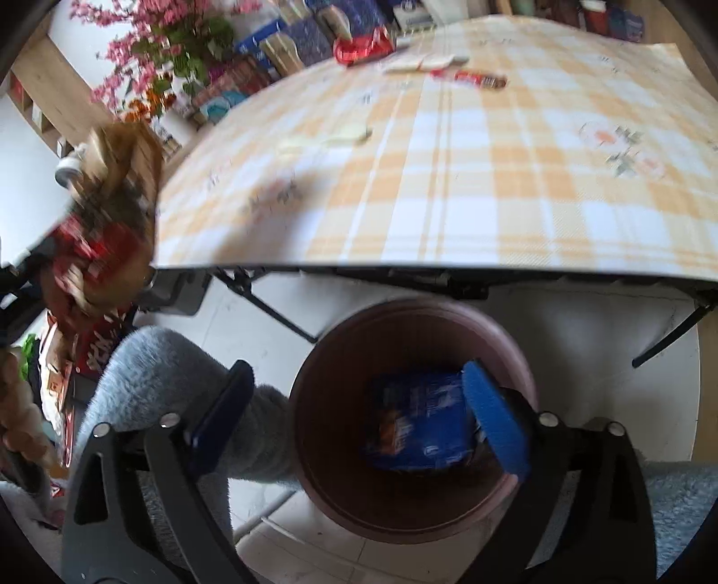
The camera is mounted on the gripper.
Euclidean distance the spot at pixel (244, 262) to the spot at pixel (550, 134) (millimeters): 232
the spot at pixel (348, 296) depth estimate (millimeters): 762
camera range to the spot at pixel (548, 114) (millimeters): 139
farther one between the spot at pixel (244, 262) and the spot at pixel (325, 487): spot at pixel (325, 487)
estimated depth of the spot at pixel (550, 134) (millimeters): 130
the spot at pixel (414, 169) depth (from camera) (millimeters): 160
the spot at pixel (426, 128) distance from viewpoint (millimeters): 178
